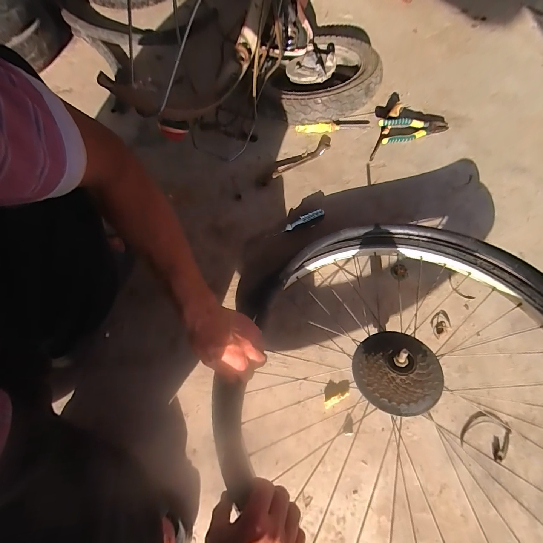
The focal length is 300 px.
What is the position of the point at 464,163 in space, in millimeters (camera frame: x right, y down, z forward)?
(493, -278, 758)

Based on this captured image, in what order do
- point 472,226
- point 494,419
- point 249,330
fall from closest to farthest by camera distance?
point 249,330 < point 494,419 < point 472,226

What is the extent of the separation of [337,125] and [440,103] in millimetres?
317

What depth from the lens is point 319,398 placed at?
54.6 centimetres

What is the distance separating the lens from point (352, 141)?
2.702ft

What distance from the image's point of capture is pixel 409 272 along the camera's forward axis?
64.7 centimetres

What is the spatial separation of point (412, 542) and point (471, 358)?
1.086ft

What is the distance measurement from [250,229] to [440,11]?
3.507 ft

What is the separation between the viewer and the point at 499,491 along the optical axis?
0.49 metres

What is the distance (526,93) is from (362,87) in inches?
20.87

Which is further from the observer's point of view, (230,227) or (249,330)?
(230,227)

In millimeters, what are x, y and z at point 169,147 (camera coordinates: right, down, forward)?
(-281, -344, 819)

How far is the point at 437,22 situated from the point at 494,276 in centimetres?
101.0

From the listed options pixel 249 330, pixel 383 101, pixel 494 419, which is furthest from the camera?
pixel 383 101

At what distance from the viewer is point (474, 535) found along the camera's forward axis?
0.47 metres

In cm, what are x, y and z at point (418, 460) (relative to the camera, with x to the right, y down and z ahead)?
(25.3, 32.5, 50.8)

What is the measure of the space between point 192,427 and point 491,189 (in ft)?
2.82

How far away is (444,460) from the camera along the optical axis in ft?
1.62

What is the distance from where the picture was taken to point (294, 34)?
0.81 metres

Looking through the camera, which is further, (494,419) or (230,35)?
(230,35)

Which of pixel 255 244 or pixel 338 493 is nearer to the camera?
pixel 338 493

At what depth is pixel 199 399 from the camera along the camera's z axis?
55.9cm

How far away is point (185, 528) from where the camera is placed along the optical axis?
46.1 cm
